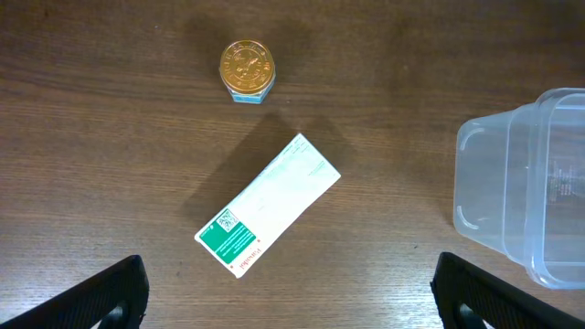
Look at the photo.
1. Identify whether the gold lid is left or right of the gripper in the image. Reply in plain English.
Should be left.
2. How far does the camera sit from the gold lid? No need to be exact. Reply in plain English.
Roughly 9 inches from the viewpoint.
